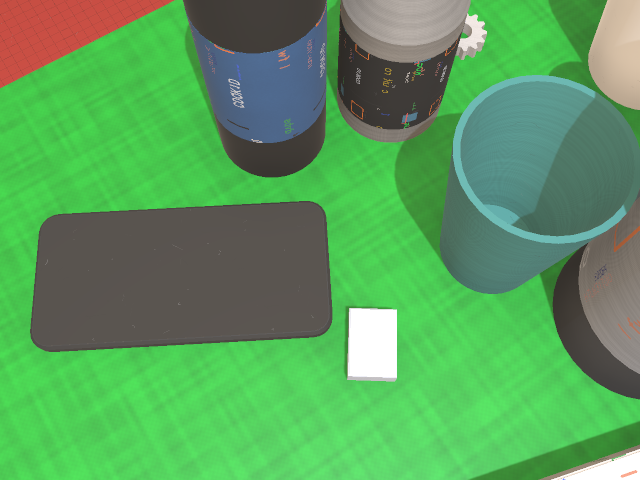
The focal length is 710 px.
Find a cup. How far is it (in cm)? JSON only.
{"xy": [533, 180], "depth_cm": 35.2}
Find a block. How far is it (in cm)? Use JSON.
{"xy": [372, 344], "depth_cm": 34.8}
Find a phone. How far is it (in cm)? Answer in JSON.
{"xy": [181, 276], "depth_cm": 36.5}
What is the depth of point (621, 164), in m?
0.290
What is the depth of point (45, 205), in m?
0.389
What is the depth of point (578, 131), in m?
0.308
